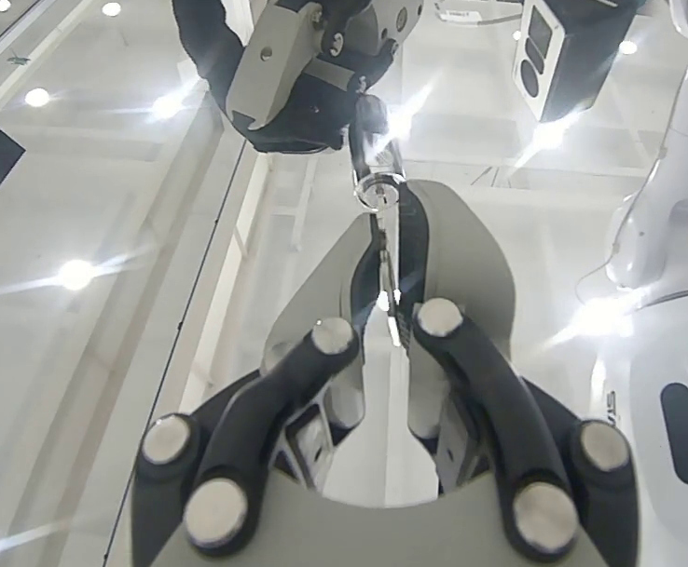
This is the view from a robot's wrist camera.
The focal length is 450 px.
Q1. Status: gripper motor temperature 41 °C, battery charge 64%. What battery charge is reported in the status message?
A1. The reported battery charge is 64%.

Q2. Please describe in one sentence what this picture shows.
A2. A grey and black robotic gripper points upward toward a shiny metal cylindrical object beside another dark and grey mechanism, beneath a white ceiling with bright lights.

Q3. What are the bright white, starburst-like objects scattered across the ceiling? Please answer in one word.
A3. Lights

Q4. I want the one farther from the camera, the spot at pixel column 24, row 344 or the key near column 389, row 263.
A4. The spot at pixel column 24, row 344.

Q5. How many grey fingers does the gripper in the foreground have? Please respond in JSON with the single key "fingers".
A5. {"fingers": 2}

